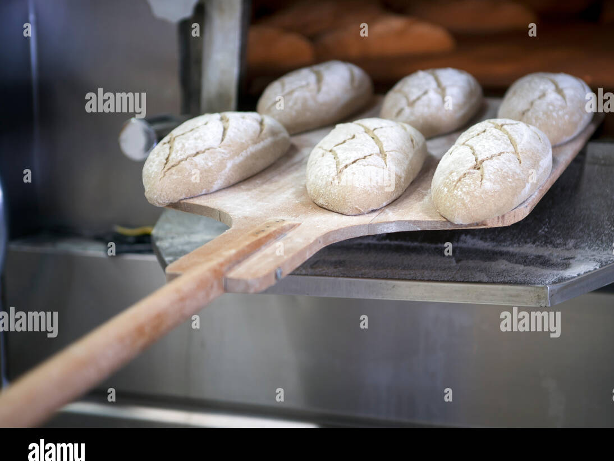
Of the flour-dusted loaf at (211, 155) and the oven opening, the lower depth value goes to the flour-dusted loaf.
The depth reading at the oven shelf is 1.4 m.
